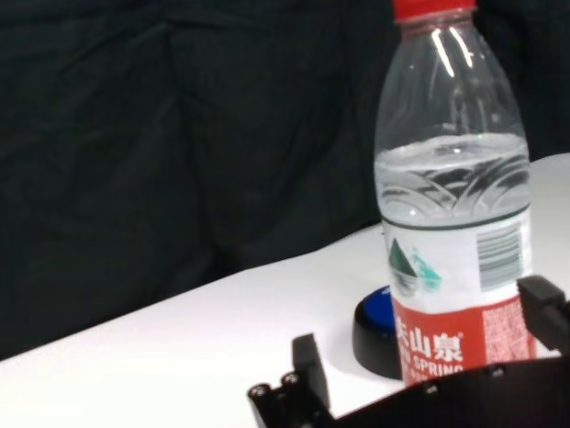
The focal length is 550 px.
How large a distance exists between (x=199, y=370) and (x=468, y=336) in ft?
0.75

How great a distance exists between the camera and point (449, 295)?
0.23 meters

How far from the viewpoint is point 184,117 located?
1.717 ft

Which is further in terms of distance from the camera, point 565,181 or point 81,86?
point 565,181

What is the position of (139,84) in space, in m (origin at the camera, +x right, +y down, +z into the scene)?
(-0.127, -0.113, 0.489)

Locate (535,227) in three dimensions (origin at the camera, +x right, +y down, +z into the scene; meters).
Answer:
(0.246, 0.013, 0.543)

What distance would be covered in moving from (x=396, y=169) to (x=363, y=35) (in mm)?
382

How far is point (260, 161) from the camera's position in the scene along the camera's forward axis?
553 millimetres

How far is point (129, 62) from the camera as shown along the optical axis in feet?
1.57

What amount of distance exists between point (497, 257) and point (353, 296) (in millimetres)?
257

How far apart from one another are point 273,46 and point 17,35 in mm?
216

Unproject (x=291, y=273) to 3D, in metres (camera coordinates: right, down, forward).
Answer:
(0.006, 0.059, 0.549)

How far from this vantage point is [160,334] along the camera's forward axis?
0.47 m

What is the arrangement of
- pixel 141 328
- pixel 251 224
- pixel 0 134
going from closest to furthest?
1. pixel 0 134
2. pixel 141 328
3. pixel 251 224

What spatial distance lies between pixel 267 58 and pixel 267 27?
0.03 meters

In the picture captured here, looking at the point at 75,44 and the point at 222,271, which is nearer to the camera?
the point at 75,44

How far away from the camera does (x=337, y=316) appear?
0.44 m

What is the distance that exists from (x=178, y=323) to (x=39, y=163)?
17.5 centimetres

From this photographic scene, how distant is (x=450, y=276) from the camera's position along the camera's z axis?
226 millimetres

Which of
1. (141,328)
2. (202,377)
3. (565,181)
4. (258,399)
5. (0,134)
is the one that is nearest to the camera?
(258,399)

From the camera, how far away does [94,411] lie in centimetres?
37.7

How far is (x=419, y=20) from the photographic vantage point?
0.715 ft

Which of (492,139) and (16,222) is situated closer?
(492,139)
